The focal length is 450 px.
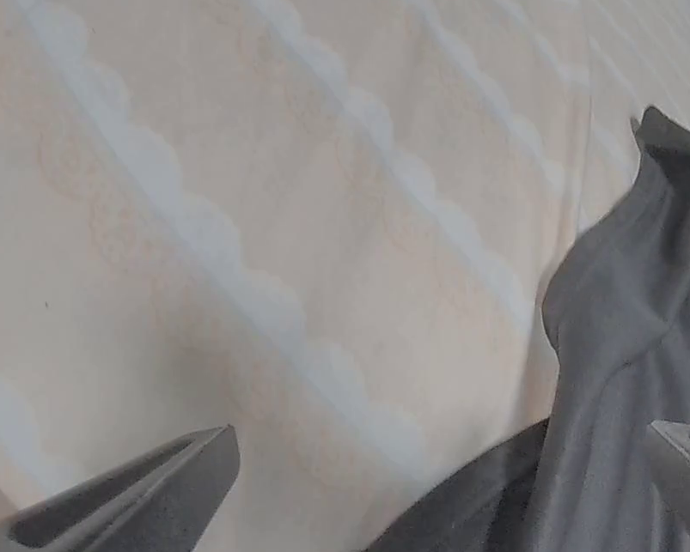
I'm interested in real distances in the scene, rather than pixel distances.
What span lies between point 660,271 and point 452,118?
139 mm

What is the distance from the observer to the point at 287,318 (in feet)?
0.451

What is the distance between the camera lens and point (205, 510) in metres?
0.093

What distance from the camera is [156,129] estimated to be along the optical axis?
134mm

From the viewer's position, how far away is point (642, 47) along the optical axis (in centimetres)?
31.0

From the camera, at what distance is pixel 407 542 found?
0.124 meters

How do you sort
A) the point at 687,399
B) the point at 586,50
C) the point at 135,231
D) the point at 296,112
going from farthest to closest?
the point at 586,50
the point at 687,399
the point at 296,112
the point at 135,231

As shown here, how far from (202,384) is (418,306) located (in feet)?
0.246

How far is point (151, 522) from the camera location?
2.86 inches

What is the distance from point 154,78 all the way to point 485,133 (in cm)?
13.9

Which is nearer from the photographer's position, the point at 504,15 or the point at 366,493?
the point at 366,493

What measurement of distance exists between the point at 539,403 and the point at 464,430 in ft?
0.120

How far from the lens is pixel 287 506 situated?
0.124 m

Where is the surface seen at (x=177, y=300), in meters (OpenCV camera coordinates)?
(-0.048, 0.008, 0.127)

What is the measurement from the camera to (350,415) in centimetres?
13.7

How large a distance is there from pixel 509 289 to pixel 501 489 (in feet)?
0.253

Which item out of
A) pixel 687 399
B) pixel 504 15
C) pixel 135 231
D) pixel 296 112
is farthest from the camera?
pixel 504 15

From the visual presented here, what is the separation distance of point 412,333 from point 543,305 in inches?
2.46

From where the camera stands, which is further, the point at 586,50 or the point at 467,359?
the point at 586,50

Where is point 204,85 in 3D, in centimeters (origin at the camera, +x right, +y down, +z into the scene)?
(-5.0, -6.3, 14.3)

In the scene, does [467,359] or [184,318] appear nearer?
[184,318]

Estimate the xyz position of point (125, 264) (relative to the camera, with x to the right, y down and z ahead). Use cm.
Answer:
(-6.2, -0.2, 12.3)

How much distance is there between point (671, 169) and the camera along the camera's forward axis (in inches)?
9.32
